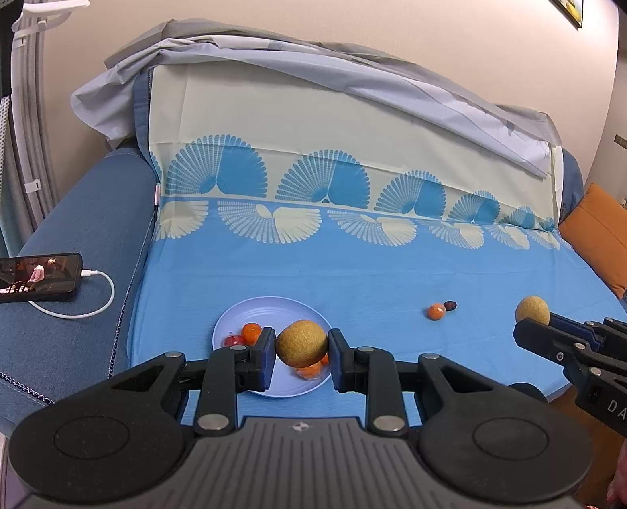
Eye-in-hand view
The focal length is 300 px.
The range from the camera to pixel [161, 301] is 18.9 inches.
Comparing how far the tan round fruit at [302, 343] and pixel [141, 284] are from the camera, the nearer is the tan round fruit at [302, 343].
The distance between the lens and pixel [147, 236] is 23.0 inches.
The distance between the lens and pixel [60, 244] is 12.7 inches.
